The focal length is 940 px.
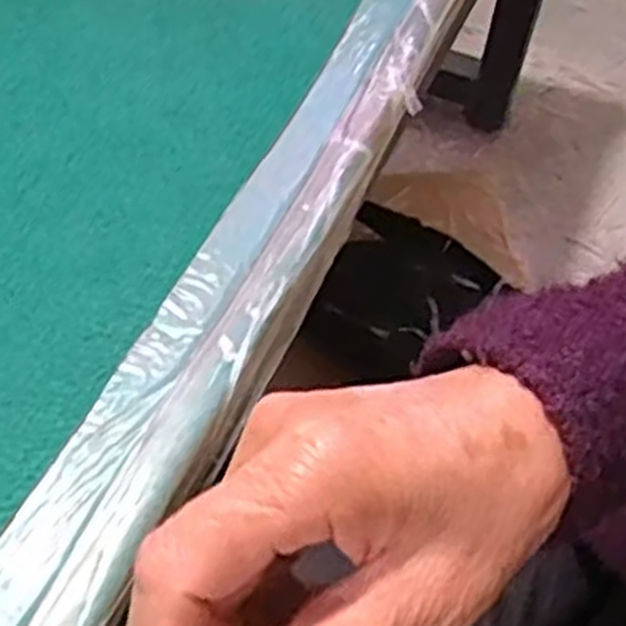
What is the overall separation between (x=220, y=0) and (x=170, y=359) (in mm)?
264

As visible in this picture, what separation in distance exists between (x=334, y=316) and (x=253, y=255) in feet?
1.345

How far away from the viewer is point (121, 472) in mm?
373

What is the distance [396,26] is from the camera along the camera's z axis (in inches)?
21.78

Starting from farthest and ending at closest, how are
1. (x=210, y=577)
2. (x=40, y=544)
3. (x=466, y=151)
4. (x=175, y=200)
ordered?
(x=466, y=151) > (x=175, y=200) > (x=40, y=544) > (x=210, y=577)

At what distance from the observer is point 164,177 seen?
469 mm

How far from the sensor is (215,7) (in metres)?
0.557

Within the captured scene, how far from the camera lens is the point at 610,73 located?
1506 millimetres

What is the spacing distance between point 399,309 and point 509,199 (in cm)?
50.9

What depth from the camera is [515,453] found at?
243mm

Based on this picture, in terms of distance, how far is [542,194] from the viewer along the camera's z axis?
1.316 metres

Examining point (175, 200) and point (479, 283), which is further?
point (479, 283)

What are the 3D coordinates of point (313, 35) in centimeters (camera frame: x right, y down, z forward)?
(0.0, -16.4, 54.6)

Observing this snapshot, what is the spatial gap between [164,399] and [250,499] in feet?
0.593

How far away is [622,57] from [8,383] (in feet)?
4.519

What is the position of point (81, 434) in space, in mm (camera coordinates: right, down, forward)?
(-93, 48, 381)

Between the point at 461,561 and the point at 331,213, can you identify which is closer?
the point at 461,561

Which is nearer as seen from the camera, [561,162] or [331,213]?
[331,213]

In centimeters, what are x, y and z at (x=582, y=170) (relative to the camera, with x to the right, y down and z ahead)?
(38.9, -20.7, 136.0)

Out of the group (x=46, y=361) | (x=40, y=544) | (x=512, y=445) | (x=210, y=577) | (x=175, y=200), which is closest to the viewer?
(x=210, y=577)

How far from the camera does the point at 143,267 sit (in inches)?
17.08

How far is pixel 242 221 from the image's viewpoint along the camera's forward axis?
1.500ft

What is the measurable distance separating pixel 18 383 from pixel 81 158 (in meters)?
0.134
